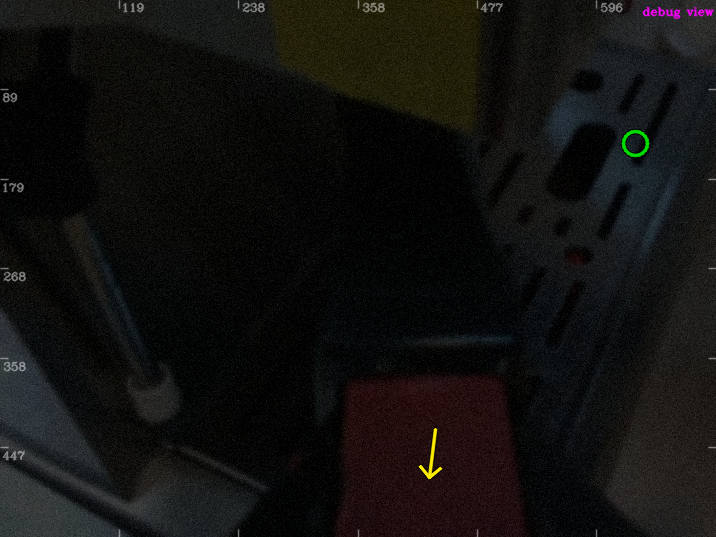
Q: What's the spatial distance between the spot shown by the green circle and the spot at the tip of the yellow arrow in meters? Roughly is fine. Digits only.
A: 0.30
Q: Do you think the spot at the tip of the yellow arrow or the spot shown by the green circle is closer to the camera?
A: spot at the tip of the yellow arrow
